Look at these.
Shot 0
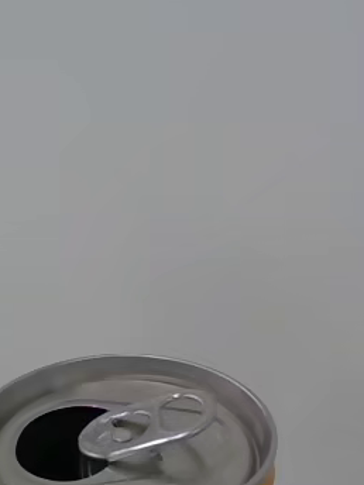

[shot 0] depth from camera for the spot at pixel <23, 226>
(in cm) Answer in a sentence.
The distance from the camera to the spot at pixel <23, 226> is 43.6 cm.
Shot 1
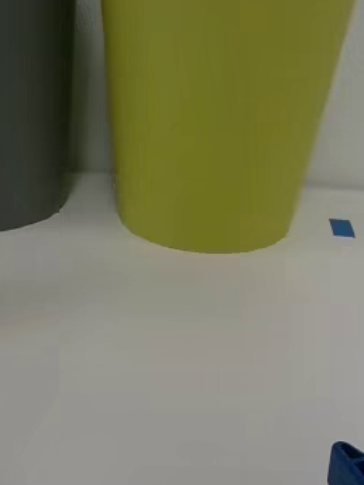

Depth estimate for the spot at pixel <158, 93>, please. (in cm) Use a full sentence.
The distance between the camera and the spot at pixel <158, 93> comes out to 40.5 cm.
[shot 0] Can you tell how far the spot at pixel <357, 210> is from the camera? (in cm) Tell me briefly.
The spot at pixel <357, 210> sits 31.7 cm from the camera.
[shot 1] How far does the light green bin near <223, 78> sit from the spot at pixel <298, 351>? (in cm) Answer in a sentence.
The Euclidean distance from the spot at pixel <298, 351> to the light green bin near <223, 78> measures 18.7 cm.
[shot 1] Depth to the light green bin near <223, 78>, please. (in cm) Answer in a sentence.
Relative to the camera, the light green bin near <223, 78> sits at a depth of 38.8 cm.
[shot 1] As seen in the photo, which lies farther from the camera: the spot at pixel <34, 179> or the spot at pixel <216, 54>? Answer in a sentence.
Between the spot at pixel <34, 179> and the spot at pixel <216, 54>, the more distant from the lens is the spot at pixel <34, 179>.
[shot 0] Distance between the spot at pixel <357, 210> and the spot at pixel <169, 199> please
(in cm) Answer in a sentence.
The spot at pixel <169, 199> lies at a distance from the spot at pixel <357, 210> of about 11.9 cm.
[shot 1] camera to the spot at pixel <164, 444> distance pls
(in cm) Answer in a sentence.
The spot at pixel <164, 444> lies at roughly 26.6 cm from the camera.
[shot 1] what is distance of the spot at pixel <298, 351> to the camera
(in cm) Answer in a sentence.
From where the picture was taken, the spot at pixel <298, 351> is about 34.6 cm away.
